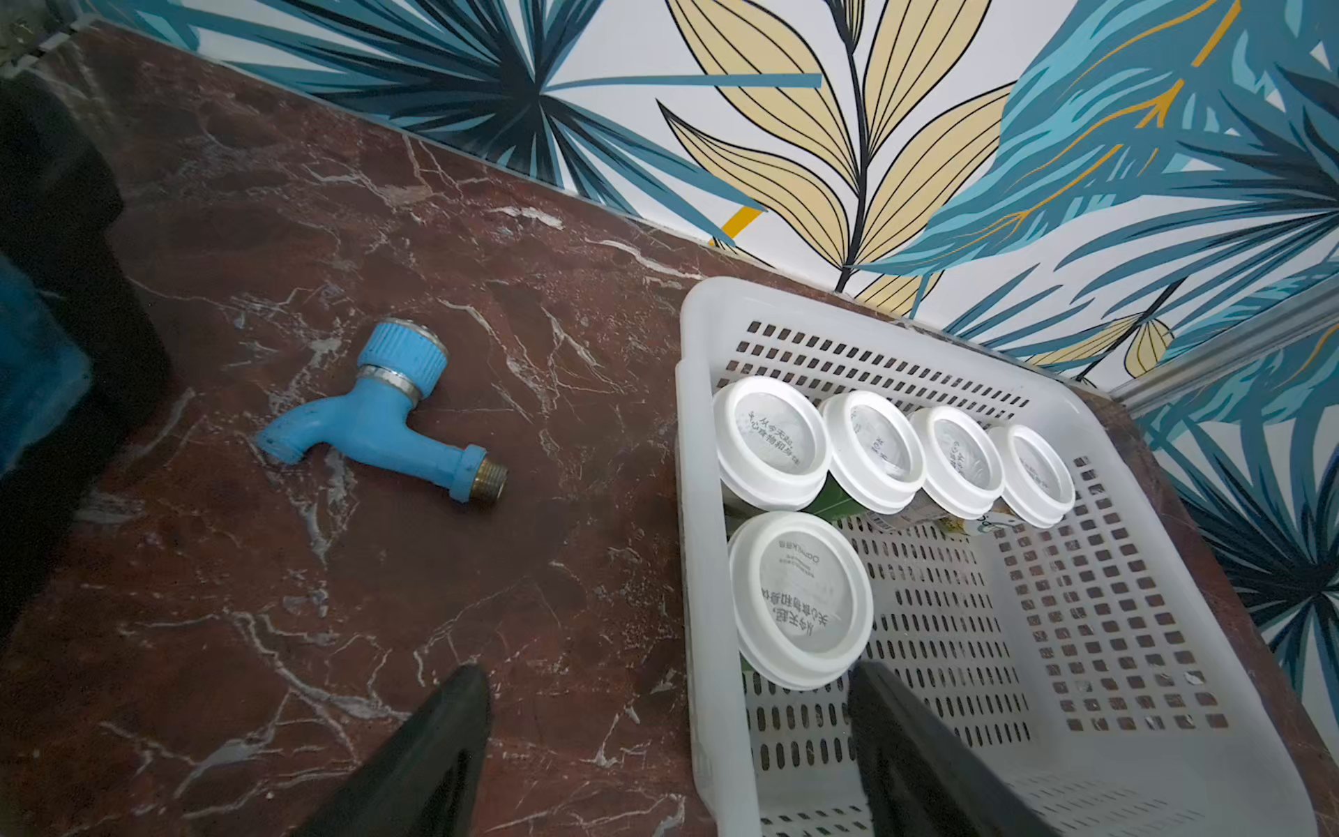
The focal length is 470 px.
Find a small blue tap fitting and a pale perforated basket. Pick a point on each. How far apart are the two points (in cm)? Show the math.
Small blue tap fitting: at (356, 423), depth ≈ 22.5 cm
Pale perforated basket: at (1053, 637), depth ≈ 33.8 cm
Gap in the image plane ≈ 45.2 cm
Depth gap = 33.8 - 22.5 = 11.3 cm
Distance = √(gap in the image plane² + depth gap²) = √(45.2² + 11.3²) = 46.6 cm
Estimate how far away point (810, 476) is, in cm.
23.2
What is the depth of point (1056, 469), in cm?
34.5
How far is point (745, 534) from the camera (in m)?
0.217
